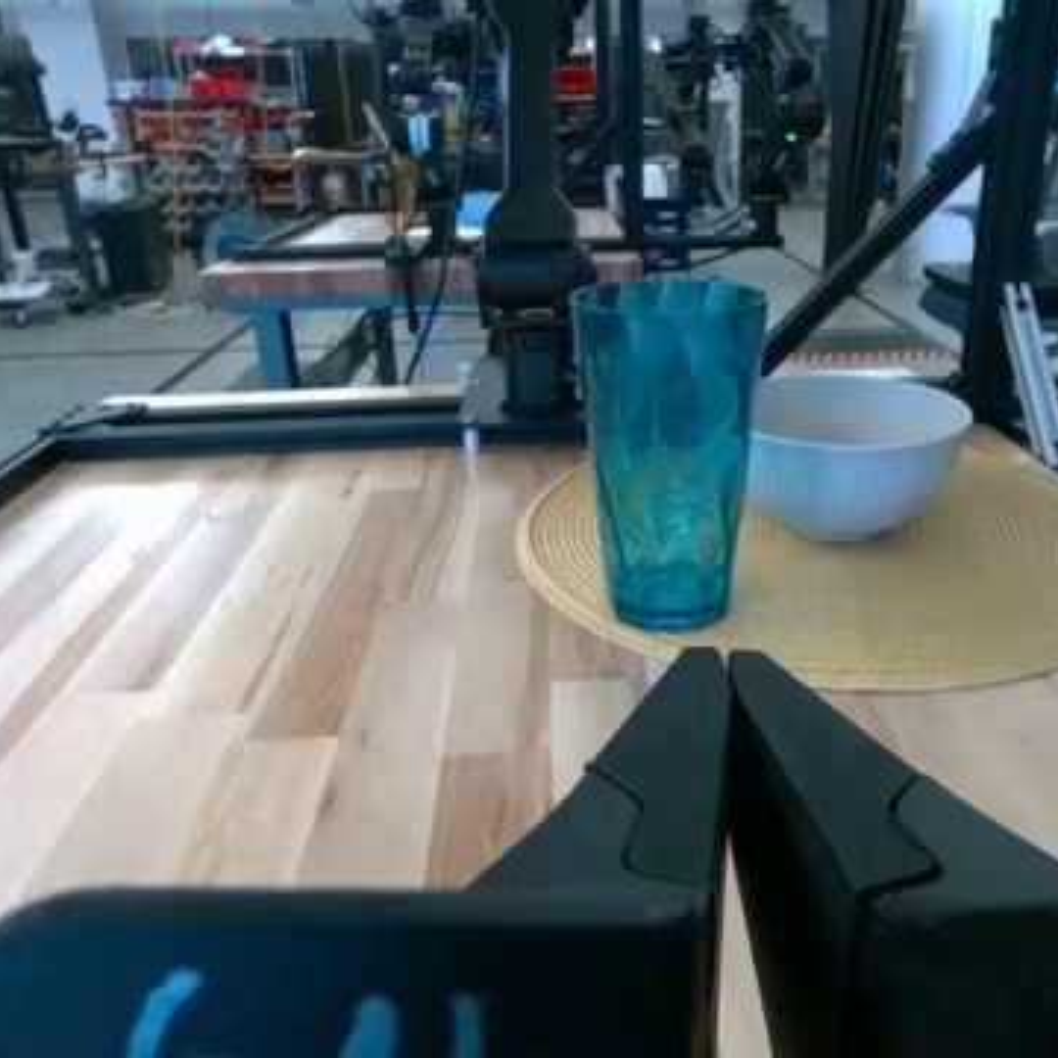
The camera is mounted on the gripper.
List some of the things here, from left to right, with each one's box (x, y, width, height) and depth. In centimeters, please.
red storage bin: [188, 71, 62, 29]; 427.0 cm
blue glass cup: [573, 279, 194, 353]; 41.5 cm
white bowl: [746, 373, 227, 168]; 51.6 cm

